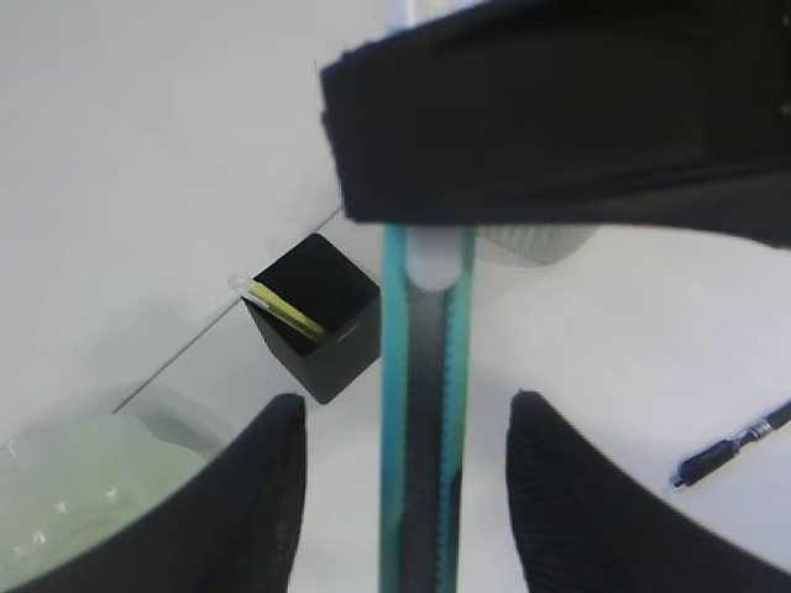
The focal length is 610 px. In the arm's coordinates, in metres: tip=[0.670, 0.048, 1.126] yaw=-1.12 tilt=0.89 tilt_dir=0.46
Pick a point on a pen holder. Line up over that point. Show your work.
Pen holder: pixel (315, 315)
Where the gripper would land: (410, 577)
Error right in the picture: about -0.080 m
Error up in the picture: about 0.201 m
Picture right, in the arm's axes = (cos(yaw), sin(yaw)) = (cos(-1.12), sin(-1.12)) = (0.436, -0.900)
Picture up, in the arm's axes = (-sin(yaw), cos(yaw)) = (0.900, 0.436)
Move = error right * picture right + error up * picture up = -0.080 * (0.436, -0.900) + 0.201 * (0.900, 0.436) = (0.146, 0.160) m
Goal = tip + move = (0.670, 0.048) + (0.146, 0.160) = (0.816, 0.208) m
Length of the move = sqrt(0.146^2 + 0.160^2) = 0.217 m
Already lined up (within 0.02 m)? 0.217 >= 0.02, so no
